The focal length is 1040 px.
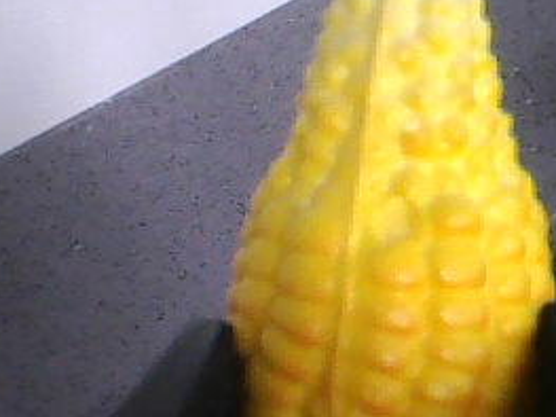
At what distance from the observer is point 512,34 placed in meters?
0.622

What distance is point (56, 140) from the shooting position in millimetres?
587

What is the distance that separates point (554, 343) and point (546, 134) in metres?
0.495

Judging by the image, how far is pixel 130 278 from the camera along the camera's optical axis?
54.1 cm

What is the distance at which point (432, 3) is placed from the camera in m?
0.109

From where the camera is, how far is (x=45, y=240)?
0.554 m

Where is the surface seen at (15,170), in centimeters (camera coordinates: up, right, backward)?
(2.1, -13.9, -57.7)

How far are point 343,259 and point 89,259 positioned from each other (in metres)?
0.456

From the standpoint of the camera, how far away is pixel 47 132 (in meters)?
0.589

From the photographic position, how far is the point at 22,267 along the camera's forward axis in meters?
0.546

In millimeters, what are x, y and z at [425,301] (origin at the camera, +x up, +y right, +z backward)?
(-9, 15, -102)

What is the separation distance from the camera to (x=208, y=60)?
0.613m

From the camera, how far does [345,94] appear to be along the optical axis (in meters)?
0.109

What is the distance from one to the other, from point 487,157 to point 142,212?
463 millimetres

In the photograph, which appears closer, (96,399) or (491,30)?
(96,399)

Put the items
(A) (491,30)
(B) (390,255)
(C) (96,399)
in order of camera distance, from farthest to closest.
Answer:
(A) (491,30) > (C) (96,399) > (B) (390,255)

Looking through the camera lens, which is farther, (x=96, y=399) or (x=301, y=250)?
(x=96, y=399)

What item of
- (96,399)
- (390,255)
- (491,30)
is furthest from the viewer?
(491,30)

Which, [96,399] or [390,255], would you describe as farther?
[96,399]

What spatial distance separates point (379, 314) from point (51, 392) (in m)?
0.430

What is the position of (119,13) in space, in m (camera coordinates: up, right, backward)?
(0.102, -0.083, -0.554)

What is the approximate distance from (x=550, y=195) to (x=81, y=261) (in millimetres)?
250
